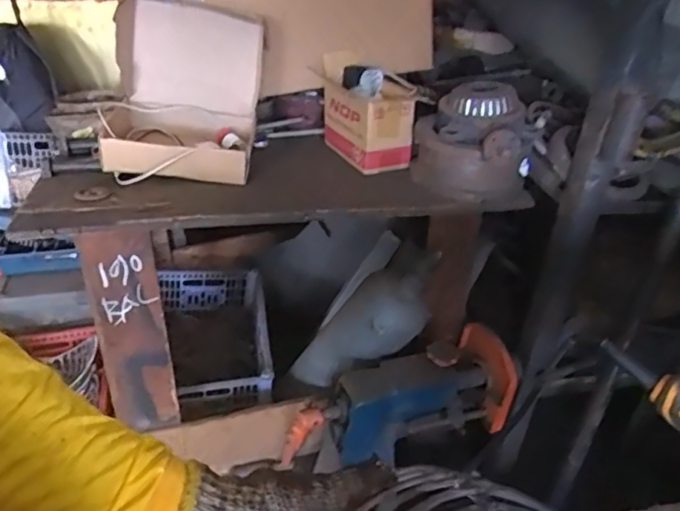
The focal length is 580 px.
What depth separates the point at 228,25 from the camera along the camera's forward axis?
3.698 feet

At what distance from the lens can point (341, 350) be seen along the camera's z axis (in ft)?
4.25

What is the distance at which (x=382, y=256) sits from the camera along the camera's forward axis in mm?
1407

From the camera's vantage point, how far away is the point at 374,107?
1.10 metres

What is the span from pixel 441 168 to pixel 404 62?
416mm

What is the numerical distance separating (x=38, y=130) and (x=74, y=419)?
1.35 metres

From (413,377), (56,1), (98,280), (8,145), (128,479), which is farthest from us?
(56,1)

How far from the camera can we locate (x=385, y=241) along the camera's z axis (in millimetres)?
1390

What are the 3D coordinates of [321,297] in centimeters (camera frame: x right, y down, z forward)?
(-5.6, 12.7, 176.8)

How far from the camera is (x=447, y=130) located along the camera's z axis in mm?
1089

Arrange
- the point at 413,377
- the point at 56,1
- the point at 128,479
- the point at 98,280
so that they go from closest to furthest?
the point at 128,479 < the point at 98,280 < the point at 413,377 < the point at 56,1

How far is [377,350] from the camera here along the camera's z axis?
1.29 metres

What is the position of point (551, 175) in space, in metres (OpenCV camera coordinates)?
(0.414, -0.156, 1.139)

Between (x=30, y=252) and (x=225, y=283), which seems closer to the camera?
(x=30, y=252)

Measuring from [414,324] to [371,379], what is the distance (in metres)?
0.14

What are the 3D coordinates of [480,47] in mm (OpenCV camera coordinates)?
(405, -596, 1674)

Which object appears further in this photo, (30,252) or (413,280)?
(30,252)

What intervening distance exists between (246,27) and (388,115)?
0.32m

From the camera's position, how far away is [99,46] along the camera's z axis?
5.915ft

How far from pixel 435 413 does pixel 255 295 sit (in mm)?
649

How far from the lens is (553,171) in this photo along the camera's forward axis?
113.2cm

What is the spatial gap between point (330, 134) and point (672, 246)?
2.392 feet

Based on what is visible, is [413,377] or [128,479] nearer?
[128,479]
